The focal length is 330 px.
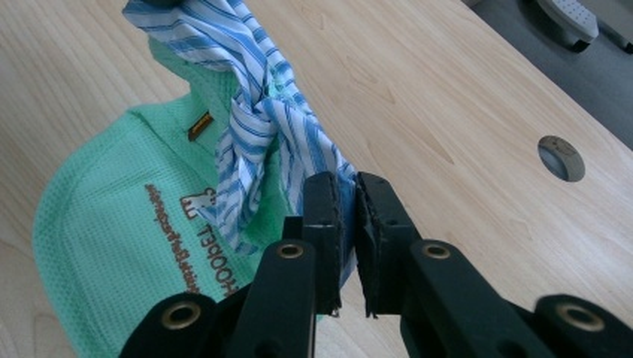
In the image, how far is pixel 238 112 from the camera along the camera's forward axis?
10.2 centimetres

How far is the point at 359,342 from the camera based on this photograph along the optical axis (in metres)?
0.194

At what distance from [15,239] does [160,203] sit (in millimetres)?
75

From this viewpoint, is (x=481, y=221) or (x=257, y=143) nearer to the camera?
(x=257, y=143)

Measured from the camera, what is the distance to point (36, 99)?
0.214 meters

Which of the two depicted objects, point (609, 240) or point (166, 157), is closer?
point (166, 157)

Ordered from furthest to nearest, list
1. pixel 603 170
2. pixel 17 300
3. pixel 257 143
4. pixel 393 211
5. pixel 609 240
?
pixel 603 170 → pixel 609 240 → pixel 17 300 → pixel 257 143 → pixel 393 211

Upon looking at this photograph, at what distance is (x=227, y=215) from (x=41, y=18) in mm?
249

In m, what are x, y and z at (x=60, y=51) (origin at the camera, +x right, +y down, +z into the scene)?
(-0.185, -0.092, 0.233)

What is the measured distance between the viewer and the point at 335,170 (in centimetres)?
9.5

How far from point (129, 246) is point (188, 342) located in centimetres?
16.0

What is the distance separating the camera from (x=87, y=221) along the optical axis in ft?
0.611

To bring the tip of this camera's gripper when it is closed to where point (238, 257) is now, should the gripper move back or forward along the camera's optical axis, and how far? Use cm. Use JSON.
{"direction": "forward", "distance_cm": 8.0}

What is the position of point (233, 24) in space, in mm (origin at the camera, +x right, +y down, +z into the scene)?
(-27, -50, 105)

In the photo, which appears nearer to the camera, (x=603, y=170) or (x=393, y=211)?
(x=393, y=211)

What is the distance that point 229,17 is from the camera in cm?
10.4

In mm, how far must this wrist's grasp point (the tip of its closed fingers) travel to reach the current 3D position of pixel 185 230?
122

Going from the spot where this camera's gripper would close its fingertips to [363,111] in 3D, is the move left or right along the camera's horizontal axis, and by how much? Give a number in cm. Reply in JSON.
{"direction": "right", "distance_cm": 3.1}

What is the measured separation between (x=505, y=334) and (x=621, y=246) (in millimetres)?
317

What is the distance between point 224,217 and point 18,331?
5.31 inches

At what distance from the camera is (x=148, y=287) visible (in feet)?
0.583

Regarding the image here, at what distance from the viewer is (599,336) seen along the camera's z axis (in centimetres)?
5.0

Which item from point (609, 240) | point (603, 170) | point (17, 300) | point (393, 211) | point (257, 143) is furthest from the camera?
point (603, 170)

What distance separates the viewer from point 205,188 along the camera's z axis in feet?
0.683

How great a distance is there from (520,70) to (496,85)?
46 mm

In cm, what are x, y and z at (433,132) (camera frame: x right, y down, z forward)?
(10.1, -4.0, 27.8)

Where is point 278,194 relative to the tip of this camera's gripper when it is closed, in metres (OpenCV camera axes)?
(-0.023, 0.000, 0.012)
